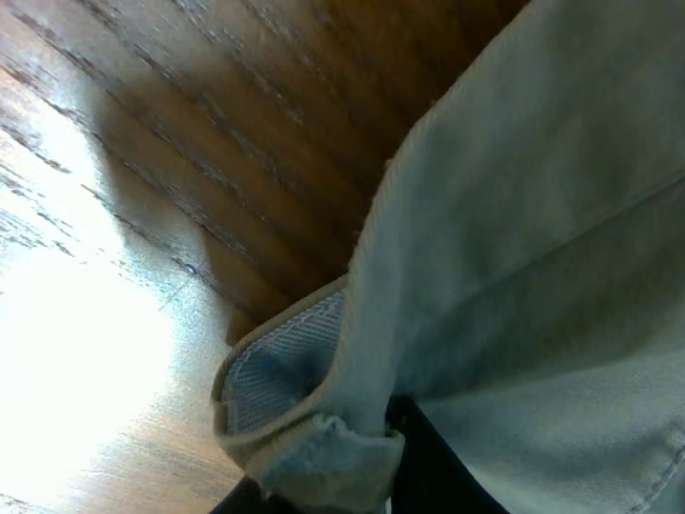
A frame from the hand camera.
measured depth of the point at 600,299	8.3 cm
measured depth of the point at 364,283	7.1 cm
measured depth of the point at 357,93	6.3 cm
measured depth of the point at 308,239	7.4 cm
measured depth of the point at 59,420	9.0 cm
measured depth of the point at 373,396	7.6 cm
